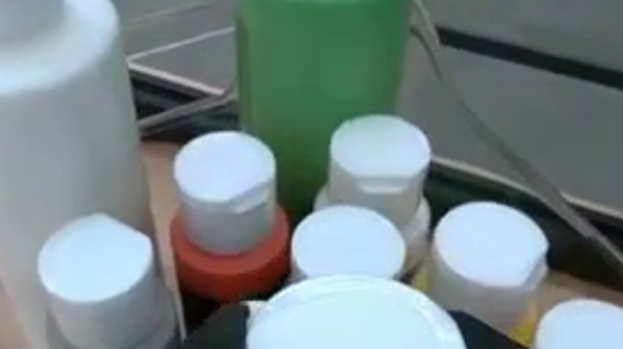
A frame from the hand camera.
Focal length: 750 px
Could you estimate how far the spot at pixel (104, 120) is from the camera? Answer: 7.0 inches.
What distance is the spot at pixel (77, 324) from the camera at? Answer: 6.6 inches.
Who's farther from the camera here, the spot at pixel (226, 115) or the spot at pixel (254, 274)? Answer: The spot at pixel (226, 115).
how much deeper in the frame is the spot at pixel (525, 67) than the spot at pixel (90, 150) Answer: 66.5 inches.
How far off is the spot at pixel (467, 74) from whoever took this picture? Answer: 72.8 inches.
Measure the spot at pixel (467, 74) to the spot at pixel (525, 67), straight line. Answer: 5.7 inches.
